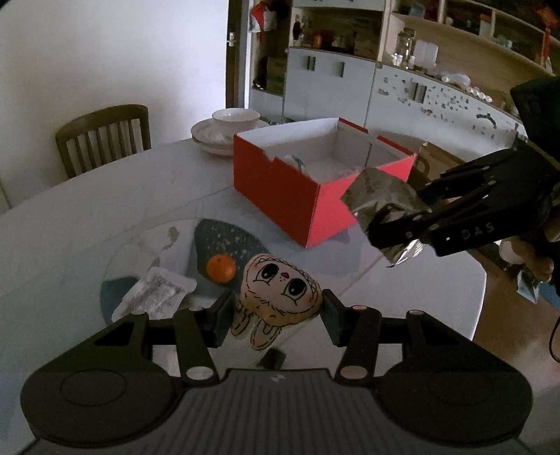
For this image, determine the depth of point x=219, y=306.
12.0cm
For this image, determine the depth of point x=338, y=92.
208.7cm
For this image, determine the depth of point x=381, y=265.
37.4cm
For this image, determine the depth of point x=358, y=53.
186.2cm
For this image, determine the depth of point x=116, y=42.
76.1cm
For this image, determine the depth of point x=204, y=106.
130.5cm
